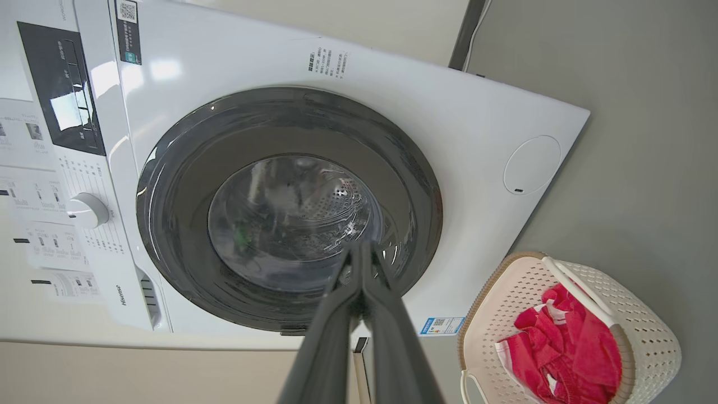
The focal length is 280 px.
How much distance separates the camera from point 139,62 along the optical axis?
0.34 m

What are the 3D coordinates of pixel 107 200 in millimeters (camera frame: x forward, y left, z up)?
(436, 408, 8)

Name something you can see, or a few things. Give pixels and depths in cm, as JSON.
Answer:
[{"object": "basket", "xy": [644, 330], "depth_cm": 31.7}]

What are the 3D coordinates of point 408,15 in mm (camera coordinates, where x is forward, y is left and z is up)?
(736, -136, 513)

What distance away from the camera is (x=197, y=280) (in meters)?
0.50

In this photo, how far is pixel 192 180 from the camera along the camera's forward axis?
1.333ft

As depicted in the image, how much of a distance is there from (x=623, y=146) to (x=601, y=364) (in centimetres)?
33.2

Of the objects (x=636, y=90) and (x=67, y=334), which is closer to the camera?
(x=636, y=90)

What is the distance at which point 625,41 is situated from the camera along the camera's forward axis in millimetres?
428

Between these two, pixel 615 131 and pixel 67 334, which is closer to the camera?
pixel 615 131

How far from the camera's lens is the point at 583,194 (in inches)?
19.10

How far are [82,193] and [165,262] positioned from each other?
0.17 metres

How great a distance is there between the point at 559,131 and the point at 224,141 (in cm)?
54.2

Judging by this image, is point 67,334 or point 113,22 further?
point 67,334

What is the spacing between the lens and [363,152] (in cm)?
41.2

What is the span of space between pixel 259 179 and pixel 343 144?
0.17 metres

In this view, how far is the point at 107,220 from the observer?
457 millimetres

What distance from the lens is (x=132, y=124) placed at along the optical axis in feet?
1.24
